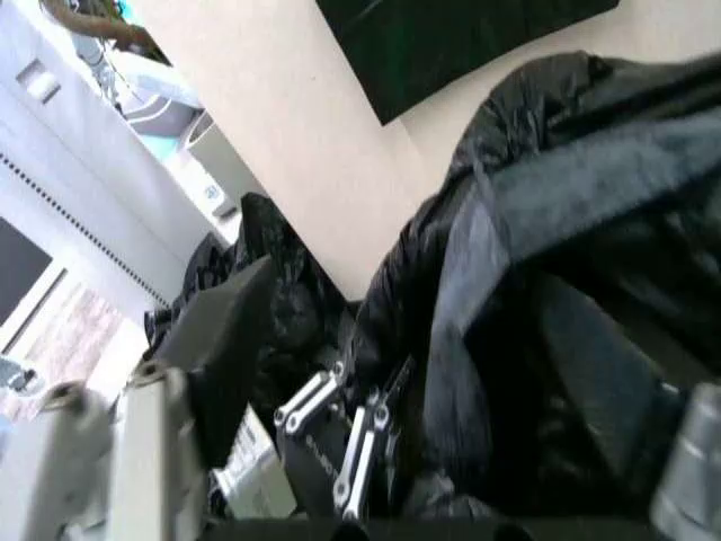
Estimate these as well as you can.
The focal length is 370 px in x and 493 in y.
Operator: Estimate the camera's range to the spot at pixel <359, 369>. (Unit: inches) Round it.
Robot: 8
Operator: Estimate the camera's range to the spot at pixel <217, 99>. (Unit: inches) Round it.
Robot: 29
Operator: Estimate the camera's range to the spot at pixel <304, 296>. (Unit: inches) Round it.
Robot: 39
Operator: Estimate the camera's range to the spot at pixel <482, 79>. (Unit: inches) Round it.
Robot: 20
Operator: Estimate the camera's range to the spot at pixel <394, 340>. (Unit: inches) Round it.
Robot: 8
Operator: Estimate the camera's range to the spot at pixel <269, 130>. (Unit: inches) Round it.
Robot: 28
